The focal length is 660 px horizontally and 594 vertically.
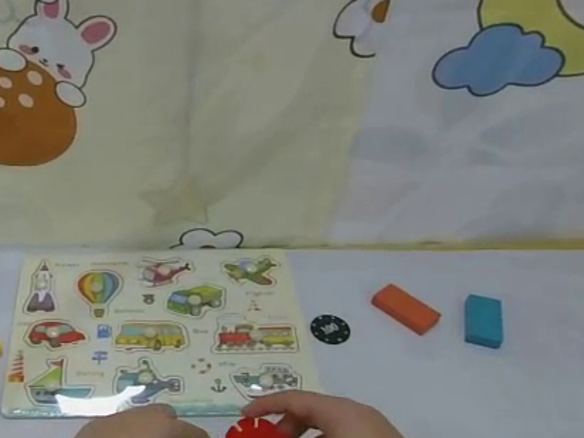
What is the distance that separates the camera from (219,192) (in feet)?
2.273

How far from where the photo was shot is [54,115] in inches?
22.62

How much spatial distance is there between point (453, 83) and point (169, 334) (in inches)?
14.58

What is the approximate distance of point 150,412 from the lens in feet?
1.707

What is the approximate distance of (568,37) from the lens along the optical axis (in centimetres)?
65.2

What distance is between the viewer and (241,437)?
1.655ft

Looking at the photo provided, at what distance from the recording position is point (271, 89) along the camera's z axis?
0.614 metres

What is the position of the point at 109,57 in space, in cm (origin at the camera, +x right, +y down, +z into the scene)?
(-14.9, -15.1, 53.8)

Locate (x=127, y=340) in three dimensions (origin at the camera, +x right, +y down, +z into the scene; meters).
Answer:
(-0.160, 0.135, 0.638)

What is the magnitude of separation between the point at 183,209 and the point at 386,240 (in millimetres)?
243

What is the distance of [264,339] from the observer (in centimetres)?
67.0

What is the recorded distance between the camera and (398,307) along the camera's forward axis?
2.369 feet

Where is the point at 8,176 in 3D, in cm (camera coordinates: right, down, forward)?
(-27.9, -5.0, 62.1)

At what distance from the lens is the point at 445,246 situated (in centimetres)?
83.7
